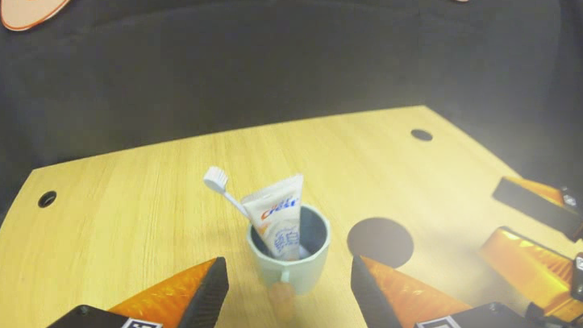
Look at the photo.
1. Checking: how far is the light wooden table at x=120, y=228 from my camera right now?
0.36 metres
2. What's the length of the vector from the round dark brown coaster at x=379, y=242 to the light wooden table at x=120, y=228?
0.42 metres
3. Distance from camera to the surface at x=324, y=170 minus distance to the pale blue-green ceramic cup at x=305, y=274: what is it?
0.26 metres
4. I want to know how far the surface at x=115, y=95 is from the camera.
0.42 metres
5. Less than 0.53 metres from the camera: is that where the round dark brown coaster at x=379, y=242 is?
Yes
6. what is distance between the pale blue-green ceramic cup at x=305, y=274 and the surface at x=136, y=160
0.47 metres
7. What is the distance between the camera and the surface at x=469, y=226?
0.36 metres
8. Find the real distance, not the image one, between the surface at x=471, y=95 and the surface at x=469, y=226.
0.54 metres
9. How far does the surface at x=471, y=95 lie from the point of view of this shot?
0.65 metres
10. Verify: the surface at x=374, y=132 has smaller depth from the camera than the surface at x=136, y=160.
No
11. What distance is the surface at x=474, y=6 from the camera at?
0.42 metres
